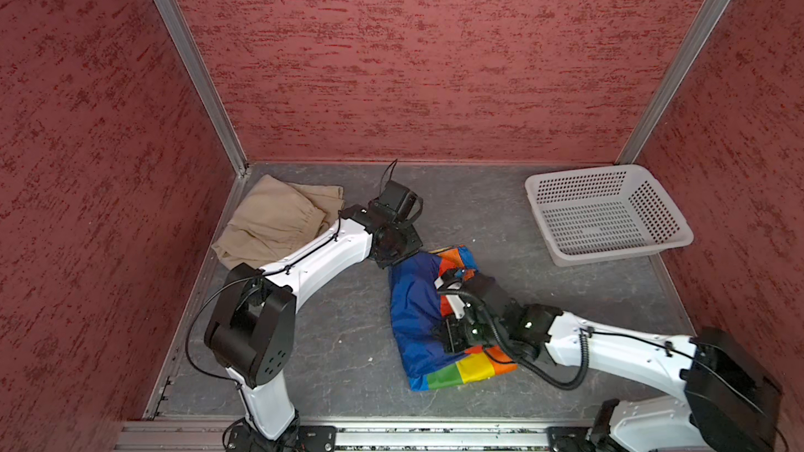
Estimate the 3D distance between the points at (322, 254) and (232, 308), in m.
0.130
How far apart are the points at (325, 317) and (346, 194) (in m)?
0.373
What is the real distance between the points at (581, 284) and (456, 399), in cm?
42.0
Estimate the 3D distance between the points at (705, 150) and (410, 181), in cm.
74.2
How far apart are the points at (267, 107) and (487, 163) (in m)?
0.674
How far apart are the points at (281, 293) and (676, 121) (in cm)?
106.5
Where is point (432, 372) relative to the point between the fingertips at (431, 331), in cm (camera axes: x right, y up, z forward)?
0.2, -7.8, -0.9
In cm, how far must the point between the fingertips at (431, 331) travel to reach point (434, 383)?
9.9
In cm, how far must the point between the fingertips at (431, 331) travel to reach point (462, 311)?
10.4
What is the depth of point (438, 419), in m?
0.803
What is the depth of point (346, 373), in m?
0.847
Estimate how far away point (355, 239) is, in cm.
60.4
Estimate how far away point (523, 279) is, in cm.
98.9
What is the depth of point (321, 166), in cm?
123.4
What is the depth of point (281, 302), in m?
0.465
